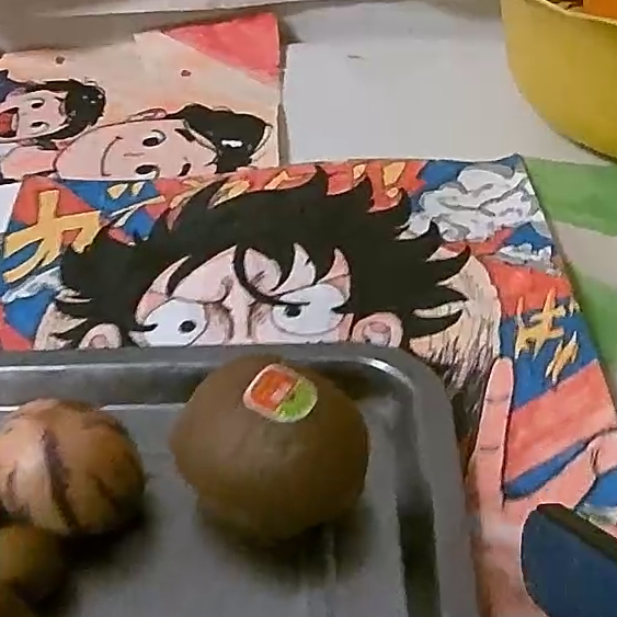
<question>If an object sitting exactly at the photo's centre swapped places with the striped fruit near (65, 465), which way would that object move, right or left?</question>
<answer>left</answer>
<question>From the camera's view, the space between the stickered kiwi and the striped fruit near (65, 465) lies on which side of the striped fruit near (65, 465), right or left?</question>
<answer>right</answer>
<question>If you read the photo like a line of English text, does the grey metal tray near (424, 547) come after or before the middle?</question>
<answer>after</answer>
